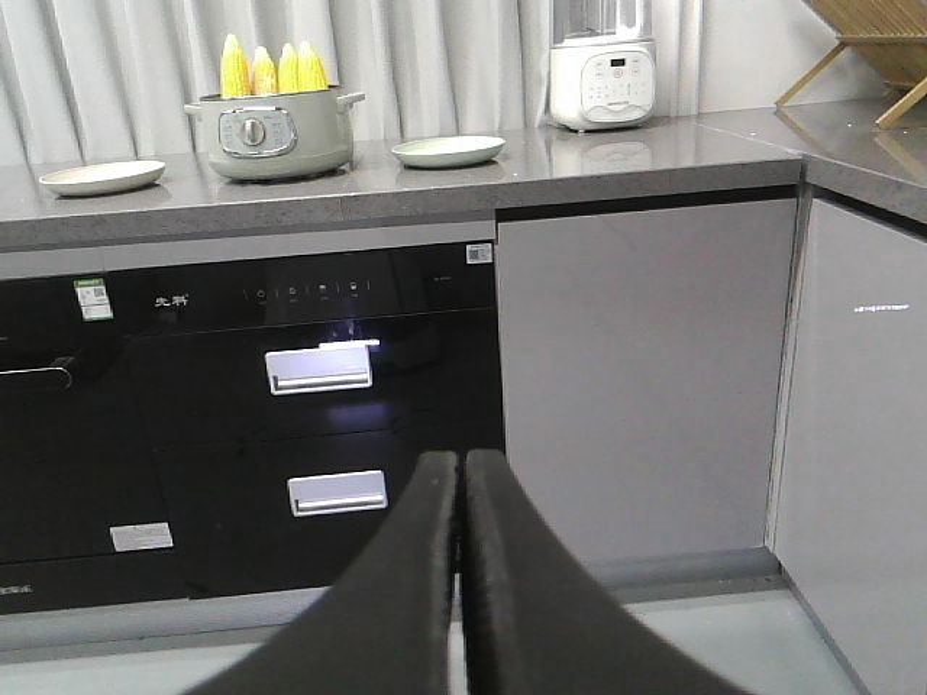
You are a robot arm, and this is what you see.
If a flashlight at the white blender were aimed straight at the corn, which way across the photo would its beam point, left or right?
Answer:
left
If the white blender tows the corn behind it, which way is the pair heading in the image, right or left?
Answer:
right
